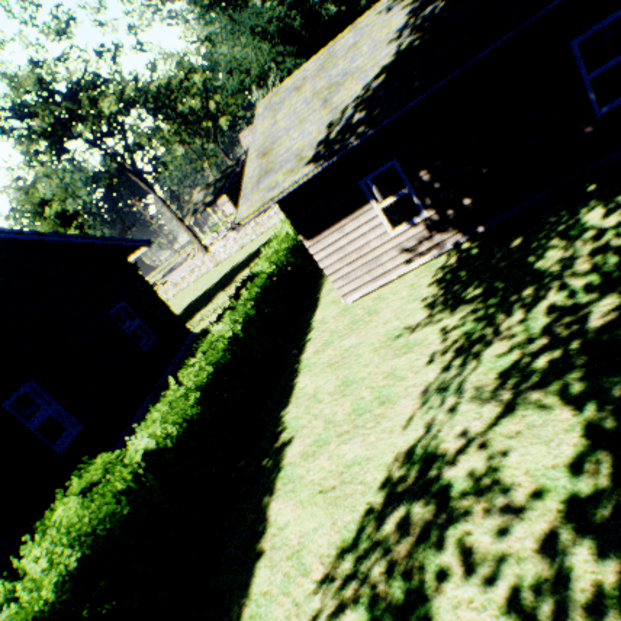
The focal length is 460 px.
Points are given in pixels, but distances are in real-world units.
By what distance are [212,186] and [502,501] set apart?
52689 millimetres

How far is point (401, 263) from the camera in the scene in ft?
40.5

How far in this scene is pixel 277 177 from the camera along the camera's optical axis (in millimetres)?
11415

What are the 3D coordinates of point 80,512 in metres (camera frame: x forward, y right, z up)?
(6.20, -3.09, -2.75)

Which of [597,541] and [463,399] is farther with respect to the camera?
[463,399]

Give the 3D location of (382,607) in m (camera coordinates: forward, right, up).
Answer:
(4.63, 0.77, -3.18)

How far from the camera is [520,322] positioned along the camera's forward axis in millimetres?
7424

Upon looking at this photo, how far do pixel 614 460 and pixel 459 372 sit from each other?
9.92 ft

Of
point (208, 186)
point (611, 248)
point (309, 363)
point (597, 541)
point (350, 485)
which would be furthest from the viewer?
point (208, 186)

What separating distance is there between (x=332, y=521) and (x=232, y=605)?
1764mm

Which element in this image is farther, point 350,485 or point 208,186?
point 208,186

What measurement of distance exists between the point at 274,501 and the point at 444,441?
121 inches

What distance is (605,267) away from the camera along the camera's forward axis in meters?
7.25

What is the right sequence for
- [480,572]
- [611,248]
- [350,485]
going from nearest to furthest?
1. [480,572]
2. [350,485]
3. [611,248]

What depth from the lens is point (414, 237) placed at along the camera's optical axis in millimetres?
11961

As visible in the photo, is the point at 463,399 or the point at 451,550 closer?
the point at 451,550

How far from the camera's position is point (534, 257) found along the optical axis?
8.93 metres

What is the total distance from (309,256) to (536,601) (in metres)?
17.6

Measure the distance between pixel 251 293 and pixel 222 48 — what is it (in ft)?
152

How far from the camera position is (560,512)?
4304 millimetres

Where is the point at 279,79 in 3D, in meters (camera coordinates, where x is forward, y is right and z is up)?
(50.53, -2.98, 23.34)

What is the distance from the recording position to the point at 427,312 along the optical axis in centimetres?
980

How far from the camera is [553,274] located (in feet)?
26.3
